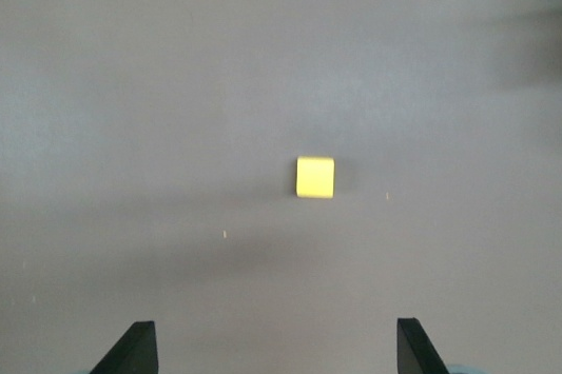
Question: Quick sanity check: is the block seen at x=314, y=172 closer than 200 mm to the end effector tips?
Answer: no

